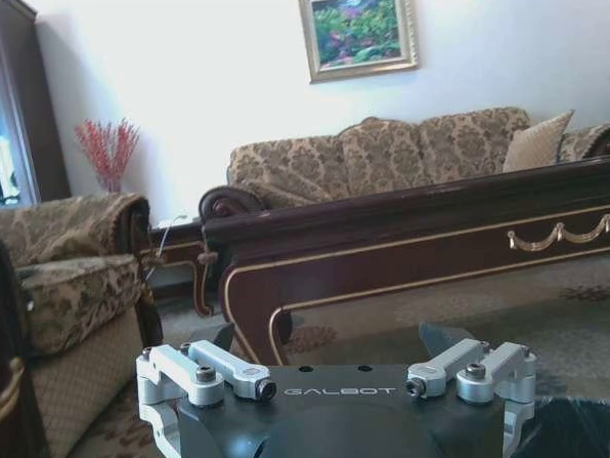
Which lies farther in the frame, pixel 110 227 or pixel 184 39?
pixel 184 39

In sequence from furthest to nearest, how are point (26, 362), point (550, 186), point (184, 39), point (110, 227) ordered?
point (184, 39)
point (110, 227)
point (550, 186)
point (26, 362)

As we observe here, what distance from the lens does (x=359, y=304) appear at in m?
1.89

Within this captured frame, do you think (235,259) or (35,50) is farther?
(35,50)

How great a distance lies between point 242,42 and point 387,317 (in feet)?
7.23

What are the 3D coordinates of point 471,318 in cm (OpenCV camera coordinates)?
(61.4, 32.9, 147.7)

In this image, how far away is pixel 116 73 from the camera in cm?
280.8

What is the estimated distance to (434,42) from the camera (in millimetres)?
2946

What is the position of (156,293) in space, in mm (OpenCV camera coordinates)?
(-1010, 438, 2720)

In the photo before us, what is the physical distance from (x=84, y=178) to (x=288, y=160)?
1.46 metres

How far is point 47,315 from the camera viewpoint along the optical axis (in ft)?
2.78

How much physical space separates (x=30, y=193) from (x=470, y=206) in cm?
255.3

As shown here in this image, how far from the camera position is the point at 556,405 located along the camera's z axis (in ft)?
1.45

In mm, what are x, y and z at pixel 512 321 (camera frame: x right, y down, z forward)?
(716, 319, 1379)

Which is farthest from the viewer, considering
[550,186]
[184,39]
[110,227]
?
[184,39]

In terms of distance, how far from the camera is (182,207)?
2.89 m

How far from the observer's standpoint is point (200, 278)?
2.09 metres

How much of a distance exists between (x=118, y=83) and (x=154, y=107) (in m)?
0.29

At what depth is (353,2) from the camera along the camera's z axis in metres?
2.88

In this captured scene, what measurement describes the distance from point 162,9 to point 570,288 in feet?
9.72

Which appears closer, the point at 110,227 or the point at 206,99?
the point at 110,227

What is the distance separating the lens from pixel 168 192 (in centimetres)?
287.9

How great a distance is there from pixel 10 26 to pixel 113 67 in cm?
57.9
